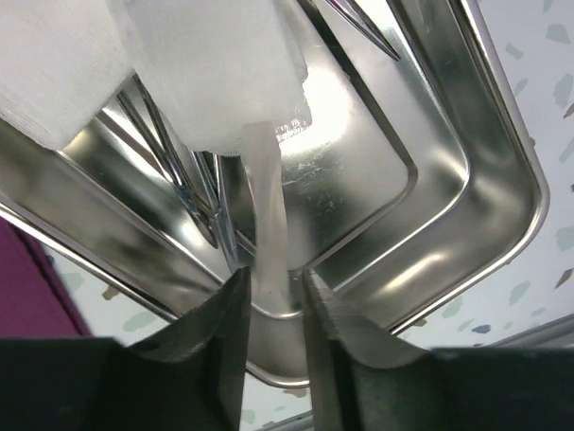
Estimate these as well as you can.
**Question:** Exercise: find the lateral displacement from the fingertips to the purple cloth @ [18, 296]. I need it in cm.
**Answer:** Estimate: 13.3 centimeters to the left.

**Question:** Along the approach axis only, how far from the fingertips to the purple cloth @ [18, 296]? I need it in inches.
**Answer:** 0.6 inches along the approach axis.

